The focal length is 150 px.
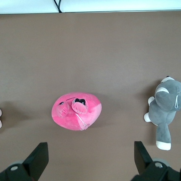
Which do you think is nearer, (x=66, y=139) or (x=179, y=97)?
(x=179, y=97)

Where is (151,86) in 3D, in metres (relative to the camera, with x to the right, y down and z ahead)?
(0.269, -0.017, 0.621)

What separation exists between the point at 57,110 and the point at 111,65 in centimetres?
31.0

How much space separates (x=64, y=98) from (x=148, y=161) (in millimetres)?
437

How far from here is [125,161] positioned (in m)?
0.631

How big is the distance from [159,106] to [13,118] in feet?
2.023

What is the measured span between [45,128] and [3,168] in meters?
0.260

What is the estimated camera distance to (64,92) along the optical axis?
2.127ft

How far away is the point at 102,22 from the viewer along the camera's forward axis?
63.5 cm

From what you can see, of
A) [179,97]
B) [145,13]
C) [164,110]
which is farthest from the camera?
[145,13]

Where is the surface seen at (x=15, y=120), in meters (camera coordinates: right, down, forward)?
(-0.331, 0.131, 0.664)

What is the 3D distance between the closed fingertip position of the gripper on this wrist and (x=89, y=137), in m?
0.501

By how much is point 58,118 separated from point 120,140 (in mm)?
295

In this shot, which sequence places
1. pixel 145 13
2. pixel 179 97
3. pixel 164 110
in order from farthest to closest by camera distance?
pixel 145 13 > pixel 164 110 > pixel 179 97

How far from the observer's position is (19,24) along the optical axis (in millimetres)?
661

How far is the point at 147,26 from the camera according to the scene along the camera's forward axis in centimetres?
62.0

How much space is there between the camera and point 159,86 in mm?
503

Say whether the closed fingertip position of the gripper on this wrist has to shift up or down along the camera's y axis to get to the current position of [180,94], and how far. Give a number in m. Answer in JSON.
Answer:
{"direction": "up", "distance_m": 0.046}

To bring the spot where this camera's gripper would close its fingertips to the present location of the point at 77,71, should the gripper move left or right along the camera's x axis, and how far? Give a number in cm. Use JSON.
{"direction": "left", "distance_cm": 5.7}

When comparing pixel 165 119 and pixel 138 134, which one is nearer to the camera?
pixel 165 119

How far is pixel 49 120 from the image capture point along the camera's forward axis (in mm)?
654

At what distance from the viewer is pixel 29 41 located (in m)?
0.658

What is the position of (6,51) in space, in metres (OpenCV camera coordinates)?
(-0.368, -0.172, 0.665)

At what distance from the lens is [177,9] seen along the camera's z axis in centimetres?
60.7

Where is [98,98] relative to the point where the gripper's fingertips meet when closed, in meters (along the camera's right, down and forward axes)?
(0.037, -0.027, 0.475)

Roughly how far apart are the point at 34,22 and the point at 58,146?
0.556 m

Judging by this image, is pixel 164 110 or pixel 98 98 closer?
pixel 164 110
